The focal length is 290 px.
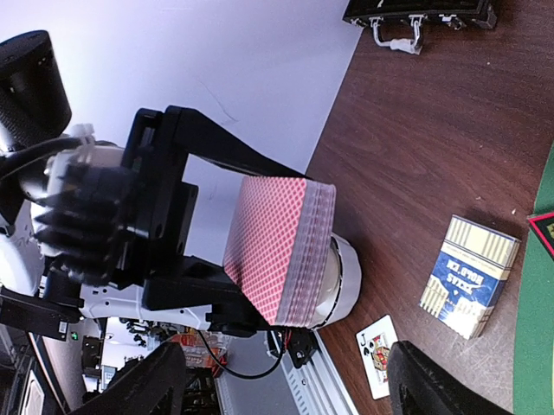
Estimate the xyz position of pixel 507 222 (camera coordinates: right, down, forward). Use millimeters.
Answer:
(190, 15, 196)

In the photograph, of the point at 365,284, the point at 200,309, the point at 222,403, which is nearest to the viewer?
the point at 365,284

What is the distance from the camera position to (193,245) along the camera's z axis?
0.64m

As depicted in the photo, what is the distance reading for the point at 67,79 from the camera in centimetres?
39.2

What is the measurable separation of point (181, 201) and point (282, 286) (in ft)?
0.32

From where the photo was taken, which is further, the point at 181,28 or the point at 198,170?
the point at 198,170

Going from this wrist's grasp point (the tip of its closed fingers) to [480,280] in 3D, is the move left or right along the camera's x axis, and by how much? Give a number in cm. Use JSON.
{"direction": "right", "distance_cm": 15.8}

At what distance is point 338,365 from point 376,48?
1.537 ft

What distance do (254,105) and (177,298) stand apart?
43.7 cm

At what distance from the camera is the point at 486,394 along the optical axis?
169 mm

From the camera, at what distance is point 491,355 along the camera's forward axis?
0.589 ft

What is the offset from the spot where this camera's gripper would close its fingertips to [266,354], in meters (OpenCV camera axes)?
(-0.032, 0.248, 0.454)

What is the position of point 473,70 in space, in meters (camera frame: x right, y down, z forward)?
(0.201, -0.141, 0.239)

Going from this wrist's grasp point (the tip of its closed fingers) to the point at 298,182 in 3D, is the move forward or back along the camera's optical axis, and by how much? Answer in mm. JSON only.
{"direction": "forward", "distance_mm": 28}

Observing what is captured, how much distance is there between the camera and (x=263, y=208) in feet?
0.49

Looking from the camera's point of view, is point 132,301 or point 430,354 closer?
point 430,354

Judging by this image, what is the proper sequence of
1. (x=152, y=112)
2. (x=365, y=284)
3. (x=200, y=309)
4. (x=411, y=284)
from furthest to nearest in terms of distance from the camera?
(x=200, y=309)
(x=365, y=284)
(x=411, y=284)
(x=152, y=112)

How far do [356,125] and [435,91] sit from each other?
0.491 feet

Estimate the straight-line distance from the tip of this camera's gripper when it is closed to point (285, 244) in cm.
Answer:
4.7

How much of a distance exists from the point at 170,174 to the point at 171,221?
0.133 feet

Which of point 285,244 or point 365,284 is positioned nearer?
point 285,244

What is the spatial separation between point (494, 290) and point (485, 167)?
112 millimetres

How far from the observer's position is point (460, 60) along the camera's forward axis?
255mm

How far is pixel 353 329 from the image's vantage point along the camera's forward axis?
34.6 centimetres

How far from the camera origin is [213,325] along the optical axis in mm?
395

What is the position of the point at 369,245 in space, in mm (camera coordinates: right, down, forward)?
(110, 51, 355)

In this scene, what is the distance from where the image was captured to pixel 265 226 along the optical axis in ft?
0.46
